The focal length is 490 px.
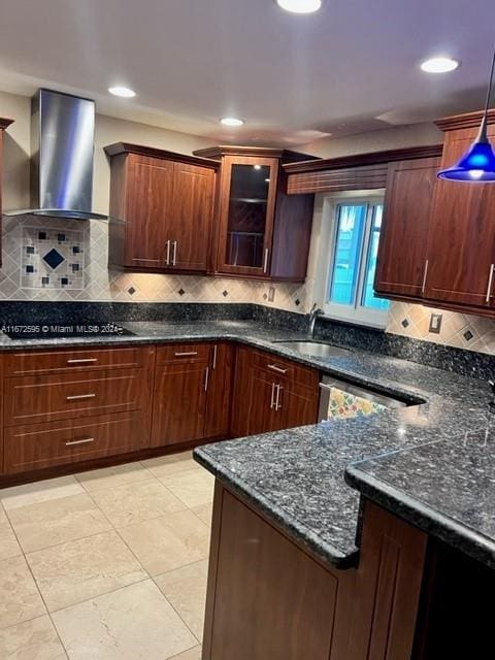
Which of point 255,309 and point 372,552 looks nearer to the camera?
point 372,552

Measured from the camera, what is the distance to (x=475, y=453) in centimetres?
119

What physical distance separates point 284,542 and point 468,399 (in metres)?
1.47

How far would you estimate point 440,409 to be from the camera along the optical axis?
2.13m

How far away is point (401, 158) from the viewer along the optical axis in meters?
2.84

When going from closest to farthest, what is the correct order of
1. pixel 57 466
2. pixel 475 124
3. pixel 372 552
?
pixel 372 552 < pixel 475 124 < pixel 57 466

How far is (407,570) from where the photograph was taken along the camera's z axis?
3.04 feet

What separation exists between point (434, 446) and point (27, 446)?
100 inches

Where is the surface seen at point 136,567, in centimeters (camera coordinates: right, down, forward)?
(-52, 112, 230)

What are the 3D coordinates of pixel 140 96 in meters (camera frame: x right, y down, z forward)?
(-0.64, -1.41, 2.94)

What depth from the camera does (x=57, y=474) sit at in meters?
3.12

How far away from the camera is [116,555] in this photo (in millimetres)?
2377

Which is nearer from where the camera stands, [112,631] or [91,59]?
[112,631]

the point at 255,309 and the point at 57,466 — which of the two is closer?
the point at 57,466

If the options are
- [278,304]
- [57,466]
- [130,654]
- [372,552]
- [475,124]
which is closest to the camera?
[372,552]

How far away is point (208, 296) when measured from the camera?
164 inches

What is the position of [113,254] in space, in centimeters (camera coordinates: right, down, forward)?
(-98, -55, 356)

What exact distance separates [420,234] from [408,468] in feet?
6.49

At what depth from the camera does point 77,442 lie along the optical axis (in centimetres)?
313

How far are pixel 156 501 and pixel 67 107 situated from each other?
2514 millimetres

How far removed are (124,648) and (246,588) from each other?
0.82 meters

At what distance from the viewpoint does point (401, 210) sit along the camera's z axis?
2.83 metres

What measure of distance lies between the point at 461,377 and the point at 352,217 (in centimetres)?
147
